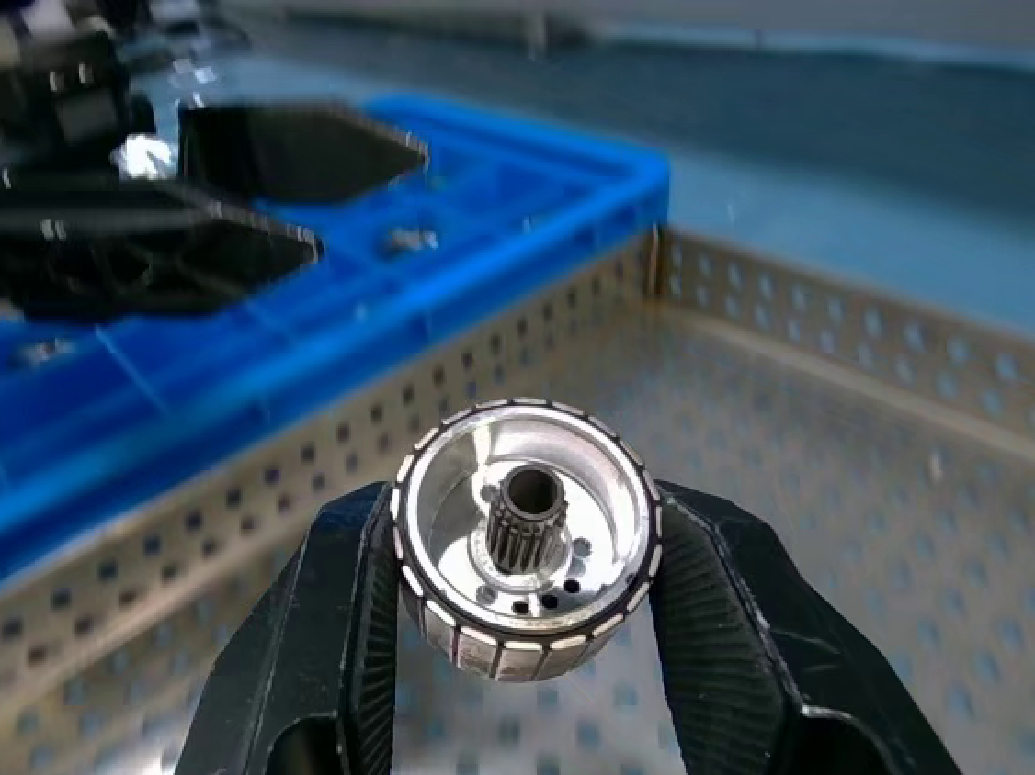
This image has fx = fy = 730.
Is the metal roller small enough across to fit a 2 centimeters opening? -> nope
What depth would a depth sensor at the camera report for the metal roller? Roughly is fine. Tell me briefly. -> It's roughly 8 centimeters from the lens.
